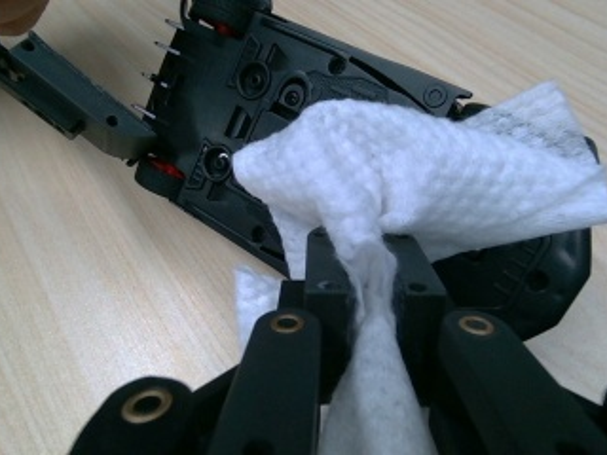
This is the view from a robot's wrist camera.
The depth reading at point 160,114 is 5 inches.
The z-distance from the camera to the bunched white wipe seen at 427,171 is 3 inches.
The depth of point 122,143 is 5 inches.
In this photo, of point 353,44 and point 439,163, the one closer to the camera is point 439,163.
